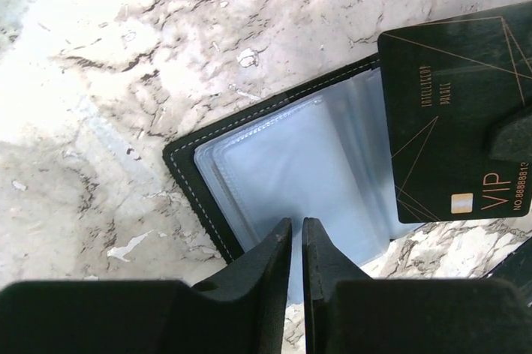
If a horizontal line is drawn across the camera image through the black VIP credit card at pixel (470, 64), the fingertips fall below it.
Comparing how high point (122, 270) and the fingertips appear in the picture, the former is lower.
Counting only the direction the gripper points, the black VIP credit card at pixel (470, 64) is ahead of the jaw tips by 1.6 centimeters.
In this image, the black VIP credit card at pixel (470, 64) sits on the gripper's right.
